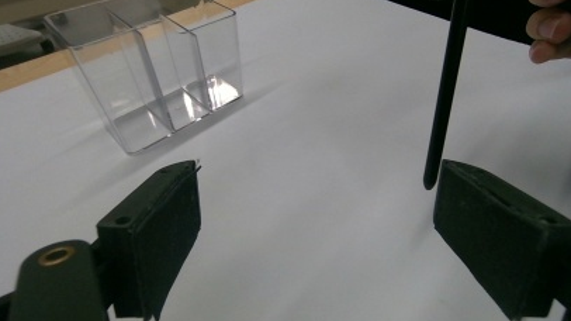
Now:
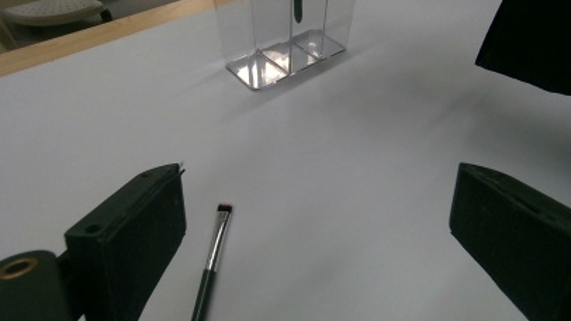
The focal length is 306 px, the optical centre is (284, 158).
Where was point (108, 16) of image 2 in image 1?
[51, 46]
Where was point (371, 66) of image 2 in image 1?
[269, 114]
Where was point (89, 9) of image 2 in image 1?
[26, 40]
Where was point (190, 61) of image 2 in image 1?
[67, 120]
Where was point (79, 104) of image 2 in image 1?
out of view
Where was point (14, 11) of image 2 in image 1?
out of view
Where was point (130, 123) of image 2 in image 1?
out of view
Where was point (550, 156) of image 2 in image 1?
hidden
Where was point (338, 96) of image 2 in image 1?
[225, 154]
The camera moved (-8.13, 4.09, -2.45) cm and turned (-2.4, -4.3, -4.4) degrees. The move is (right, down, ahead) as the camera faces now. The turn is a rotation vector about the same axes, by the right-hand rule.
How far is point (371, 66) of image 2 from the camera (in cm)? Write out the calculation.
In image 1: (269, 114)
Lens distortion: small
Without the rotation = (269, 114) rotated by (2.4, 4.3, 4.4) degrees = (296, 101)
Parallax in x = 296 − 371 = -75 px
Pixels from centre = 296 − 284 = 12 px
Depth = (focal length × move right − pixels from centre × move ahead) / parallax = (306 × (-8.13) − 12 × (-2.45)) / (-75) = (-2487.78 − (-29.4)) / (-75) = -2458.38 / (-75) = 32.8 cm
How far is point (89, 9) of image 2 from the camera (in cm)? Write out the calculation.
In image 1: (26, 40)
Lens distortion: small
Without the rotation = (26, 40) rotated by (2.4, 4.3, 4.4) degrees = (69, 14)
Parallax in x = 69 − 89 = -20 px
Pixels from centre = 69 − 284 = -215 px
Depth = (focal length × move right − pixels from centre × move ahead) / parallax = (306 × (-8.13) − (-215) × (-2.45)) / (-20) = (-2487.78 − 526.75) / (-20) = -3014.53 / (-20) = 150.7 cm
